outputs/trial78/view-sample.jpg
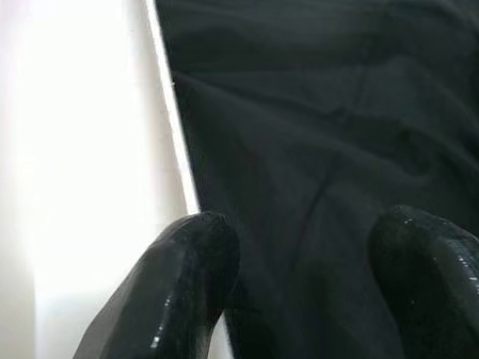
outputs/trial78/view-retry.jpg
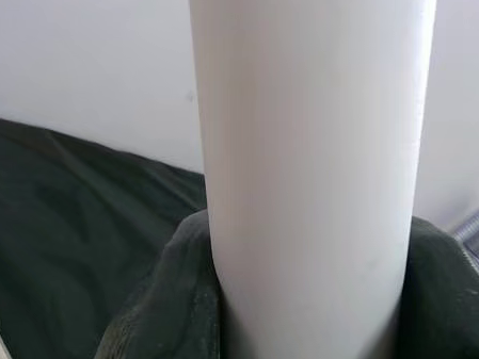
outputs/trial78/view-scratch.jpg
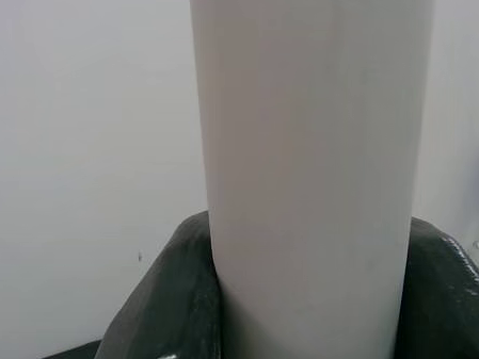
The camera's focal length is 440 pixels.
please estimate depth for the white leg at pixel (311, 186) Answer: 58 mm.
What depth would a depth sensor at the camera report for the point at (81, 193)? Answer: 451 mm.
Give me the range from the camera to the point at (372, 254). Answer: 60 mm.
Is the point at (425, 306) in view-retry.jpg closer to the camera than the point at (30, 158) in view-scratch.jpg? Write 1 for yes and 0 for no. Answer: 1
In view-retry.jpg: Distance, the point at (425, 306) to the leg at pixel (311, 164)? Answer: 27 mm.
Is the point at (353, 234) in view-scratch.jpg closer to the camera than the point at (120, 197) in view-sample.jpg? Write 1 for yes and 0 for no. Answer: 1
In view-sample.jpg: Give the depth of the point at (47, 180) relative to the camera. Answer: 155 mm.
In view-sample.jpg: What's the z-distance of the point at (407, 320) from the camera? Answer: 79 mm.
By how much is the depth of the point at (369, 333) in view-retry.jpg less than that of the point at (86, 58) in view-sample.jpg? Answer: 126 mm.
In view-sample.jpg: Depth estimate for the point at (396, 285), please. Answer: 85 mm.
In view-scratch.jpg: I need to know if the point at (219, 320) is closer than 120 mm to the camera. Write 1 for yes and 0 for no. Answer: 1
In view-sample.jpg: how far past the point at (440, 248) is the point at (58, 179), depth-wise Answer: 86 mm.
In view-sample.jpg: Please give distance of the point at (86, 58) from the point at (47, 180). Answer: 61 mm.
